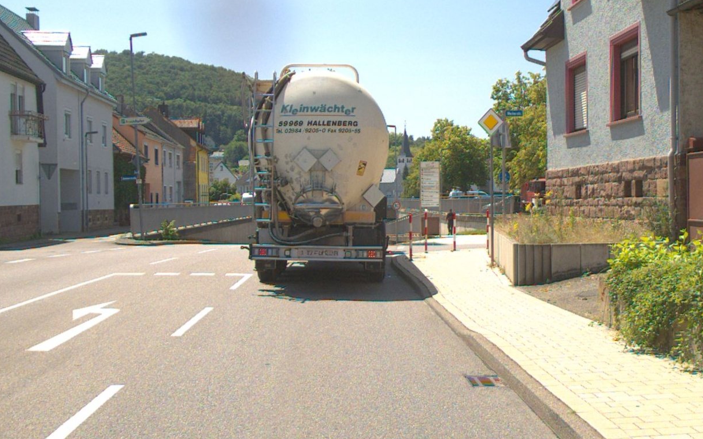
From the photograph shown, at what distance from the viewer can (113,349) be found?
1009 cm

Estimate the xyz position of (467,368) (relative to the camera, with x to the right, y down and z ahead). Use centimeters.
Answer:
(112, 136, 892)

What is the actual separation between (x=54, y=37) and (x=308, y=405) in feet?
154

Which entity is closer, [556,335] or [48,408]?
[48,408]

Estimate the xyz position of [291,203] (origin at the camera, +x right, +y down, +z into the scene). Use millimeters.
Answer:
(-1039, -268, 16306)

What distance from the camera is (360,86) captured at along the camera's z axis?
53.3 ft

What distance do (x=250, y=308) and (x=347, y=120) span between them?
3.74 meters

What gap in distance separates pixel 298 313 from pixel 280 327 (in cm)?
140

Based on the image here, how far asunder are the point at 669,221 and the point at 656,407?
9956 mm

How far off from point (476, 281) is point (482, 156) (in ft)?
208

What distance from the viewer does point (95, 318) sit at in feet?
41.4

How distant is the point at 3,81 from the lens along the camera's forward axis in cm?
3977

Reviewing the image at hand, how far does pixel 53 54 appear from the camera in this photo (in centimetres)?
4984

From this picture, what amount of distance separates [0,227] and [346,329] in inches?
1220

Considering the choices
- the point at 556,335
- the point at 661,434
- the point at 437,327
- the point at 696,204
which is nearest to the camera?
the point at 661,434

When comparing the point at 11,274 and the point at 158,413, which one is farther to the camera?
the point at 11,274

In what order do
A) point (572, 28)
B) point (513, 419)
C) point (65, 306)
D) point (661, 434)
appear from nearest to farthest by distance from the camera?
point (661, 434), point (513, 419), point (65, 306), point (572, 28)

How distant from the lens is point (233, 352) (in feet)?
32.5

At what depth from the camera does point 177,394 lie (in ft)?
25.6

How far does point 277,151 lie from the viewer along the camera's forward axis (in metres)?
16.0

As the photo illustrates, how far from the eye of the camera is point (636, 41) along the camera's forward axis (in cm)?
1807

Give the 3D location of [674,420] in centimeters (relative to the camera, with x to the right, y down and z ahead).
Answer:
(210, 125, 598)

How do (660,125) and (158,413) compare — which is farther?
(660,125)
